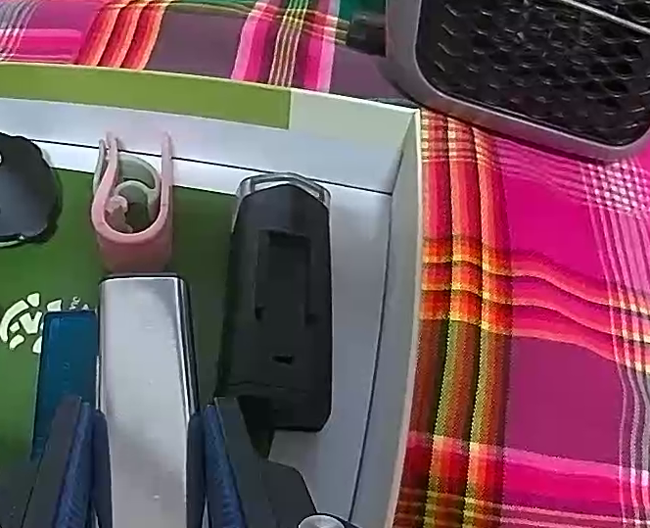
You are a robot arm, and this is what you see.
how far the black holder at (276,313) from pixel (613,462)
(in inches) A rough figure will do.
4

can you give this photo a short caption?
gripper over a box of small items on a bright cloth

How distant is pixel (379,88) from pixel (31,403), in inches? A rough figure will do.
7

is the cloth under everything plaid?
yes, it's plaid

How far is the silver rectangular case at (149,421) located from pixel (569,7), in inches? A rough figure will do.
7

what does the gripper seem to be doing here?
it seems to be picking up or placing a shiny silver object in an open box.

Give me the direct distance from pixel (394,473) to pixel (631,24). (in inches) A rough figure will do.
6

